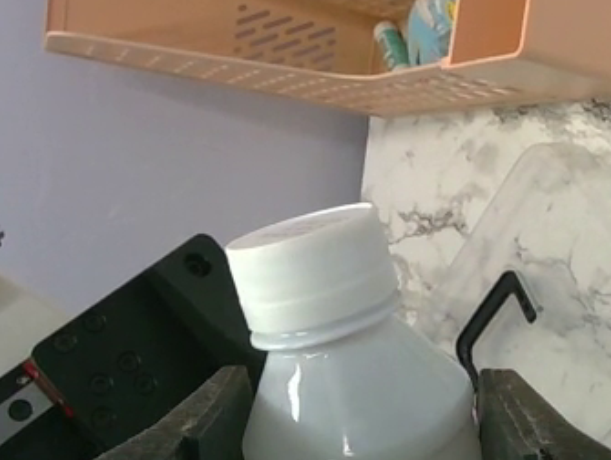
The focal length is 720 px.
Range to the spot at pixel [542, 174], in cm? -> About 41.4cm
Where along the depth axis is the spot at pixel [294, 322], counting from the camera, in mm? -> About 125mm
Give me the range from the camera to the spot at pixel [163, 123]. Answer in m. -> About 0.651m
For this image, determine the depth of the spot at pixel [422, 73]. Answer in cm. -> About 41.7cm
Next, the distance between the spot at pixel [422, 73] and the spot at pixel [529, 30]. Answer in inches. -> About 4.1in
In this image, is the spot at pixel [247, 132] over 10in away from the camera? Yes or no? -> Yes
